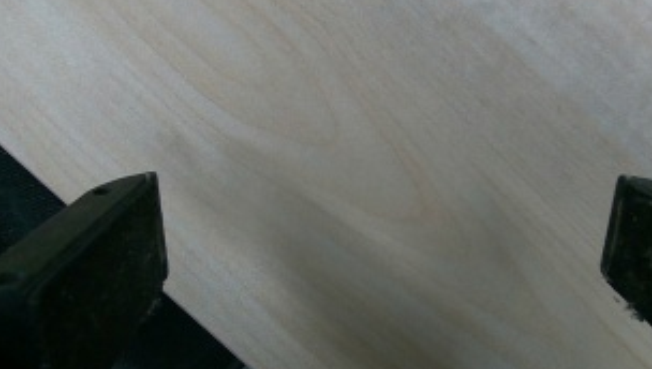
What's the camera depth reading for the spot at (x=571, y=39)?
11.2 centimetres
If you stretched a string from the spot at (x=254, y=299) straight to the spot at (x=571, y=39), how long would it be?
10.6 centimetres
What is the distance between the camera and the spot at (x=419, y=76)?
11.7 centimetres
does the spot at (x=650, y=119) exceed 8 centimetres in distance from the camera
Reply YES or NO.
YES
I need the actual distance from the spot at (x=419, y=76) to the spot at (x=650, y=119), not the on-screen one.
5.9 centimetres
